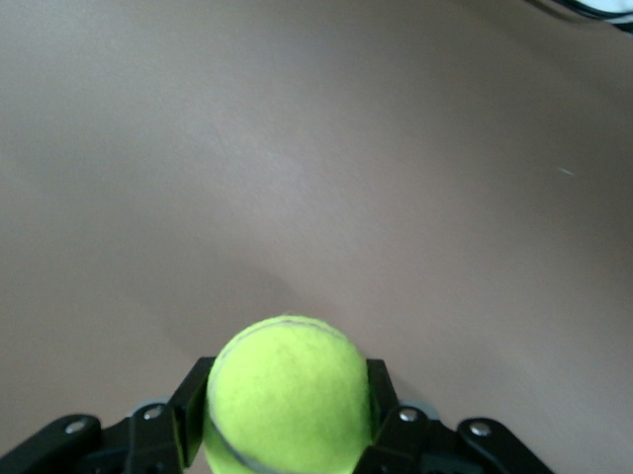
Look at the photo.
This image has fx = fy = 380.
- Depth comparison between the tennis ball at (287, 396) and pixel (496, 217): which is farther? Format: JSON
- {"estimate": "pixel (496, 217)"}
- Not the pixel distance, the real one: how far is pixel (183, 307) from the tennis ball at (287, 396), in millimetres? Format: JSON
- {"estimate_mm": 121}
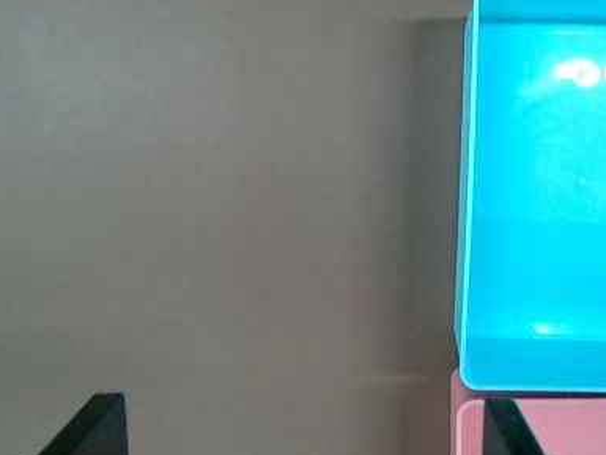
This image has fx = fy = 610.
- Not the pixel distance, the real one: how far is pixel (394, 115) from the blue bin at (465, 203), in millimetres? Format: JSON
- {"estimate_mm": 114}
